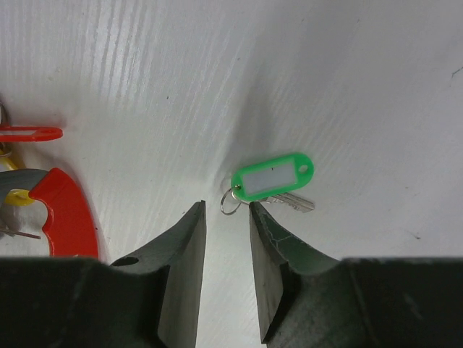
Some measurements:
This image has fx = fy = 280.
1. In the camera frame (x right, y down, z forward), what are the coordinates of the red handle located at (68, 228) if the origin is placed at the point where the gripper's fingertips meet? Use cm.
(-9.3, 1.4, 1.3)
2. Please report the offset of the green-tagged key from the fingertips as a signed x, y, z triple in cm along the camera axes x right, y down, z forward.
(3.2, -1.7, 1.6)
